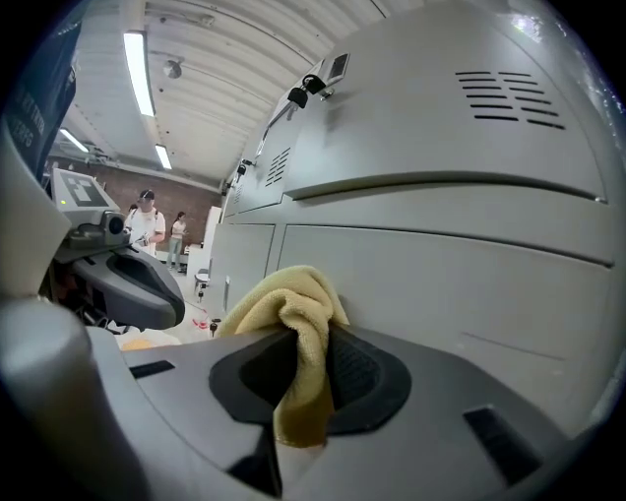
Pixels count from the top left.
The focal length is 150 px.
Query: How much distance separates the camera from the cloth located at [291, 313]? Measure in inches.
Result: Around 4 inches
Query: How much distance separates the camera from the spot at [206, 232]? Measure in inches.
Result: Around 133 inches
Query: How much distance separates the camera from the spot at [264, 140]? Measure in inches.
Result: Around 14 inches
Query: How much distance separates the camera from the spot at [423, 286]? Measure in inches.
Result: Around 3 inches
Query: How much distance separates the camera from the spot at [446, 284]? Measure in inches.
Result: Around 2 inches
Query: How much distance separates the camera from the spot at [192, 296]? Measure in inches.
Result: Around 91 inches
